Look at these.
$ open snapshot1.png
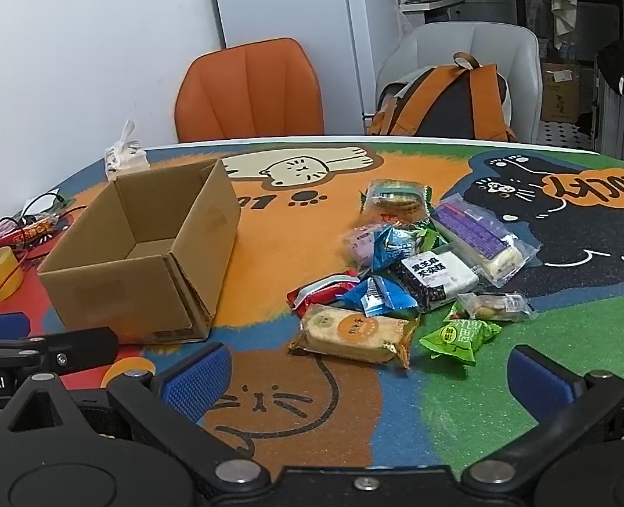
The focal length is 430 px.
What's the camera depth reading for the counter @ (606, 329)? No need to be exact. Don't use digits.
thirty centimetres
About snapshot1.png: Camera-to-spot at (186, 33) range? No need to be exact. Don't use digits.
one hundred twenty-seven centimetres
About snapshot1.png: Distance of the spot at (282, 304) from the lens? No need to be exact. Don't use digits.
forty-one centimetres
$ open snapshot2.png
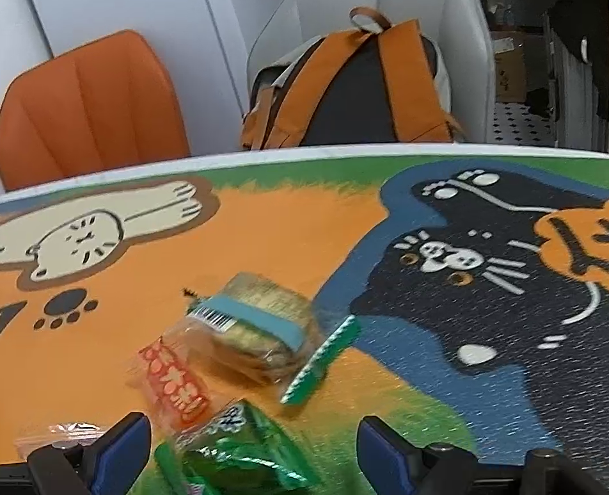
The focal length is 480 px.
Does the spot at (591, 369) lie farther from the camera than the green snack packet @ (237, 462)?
yes
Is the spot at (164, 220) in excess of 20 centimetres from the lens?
yes
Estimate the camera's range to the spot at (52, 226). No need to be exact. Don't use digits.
forty-five centimetres
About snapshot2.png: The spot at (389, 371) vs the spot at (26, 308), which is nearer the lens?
the spot at (389, 371)
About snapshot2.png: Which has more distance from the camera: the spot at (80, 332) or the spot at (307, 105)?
the spot at (307, 105)
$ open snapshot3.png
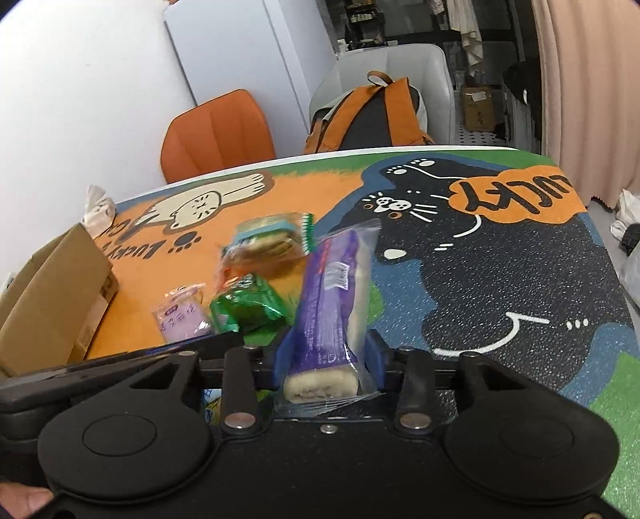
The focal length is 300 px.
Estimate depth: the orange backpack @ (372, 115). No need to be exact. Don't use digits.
sixty-six centimetres
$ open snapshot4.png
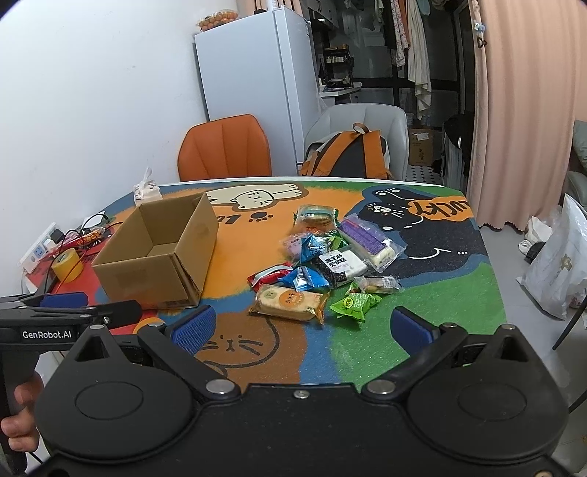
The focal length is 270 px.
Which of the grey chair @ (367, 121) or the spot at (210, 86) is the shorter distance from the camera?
the grey chair @ (367, 121)
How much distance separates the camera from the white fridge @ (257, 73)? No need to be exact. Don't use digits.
one hundred seventeen centimetres
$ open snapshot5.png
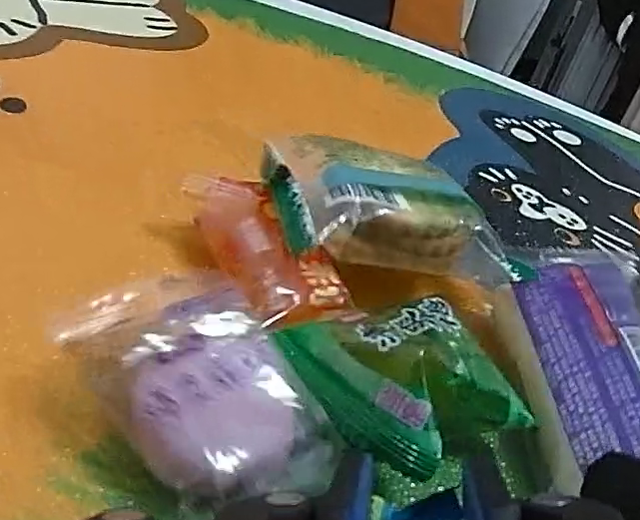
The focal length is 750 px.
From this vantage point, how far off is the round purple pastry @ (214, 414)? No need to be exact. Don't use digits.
sixteen centimetres
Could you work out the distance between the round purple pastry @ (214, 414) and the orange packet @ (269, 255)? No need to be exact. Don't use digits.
six centimetres
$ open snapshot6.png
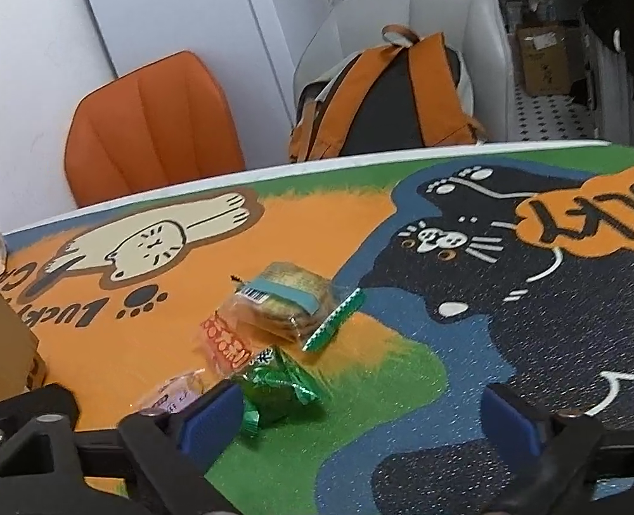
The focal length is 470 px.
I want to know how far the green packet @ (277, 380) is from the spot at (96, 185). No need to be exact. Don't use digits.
one hundred nine centimetres
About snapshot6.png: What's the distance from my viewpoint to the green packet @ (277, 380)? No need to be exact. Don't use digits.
twenty-three centimetres
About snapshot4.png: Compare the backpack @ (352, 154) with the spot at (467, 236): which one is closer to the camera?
the spot at (467, 236)
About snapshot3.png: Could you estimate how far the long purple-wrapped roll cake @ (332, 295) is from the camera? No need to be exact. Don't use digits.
fourteen centimetres
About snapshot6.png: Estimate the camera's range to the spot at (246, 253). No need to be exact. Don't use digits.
forty-one centimetres
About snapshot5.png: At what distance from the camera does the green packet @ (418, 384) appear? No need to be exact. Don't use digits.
seventeen centimetres
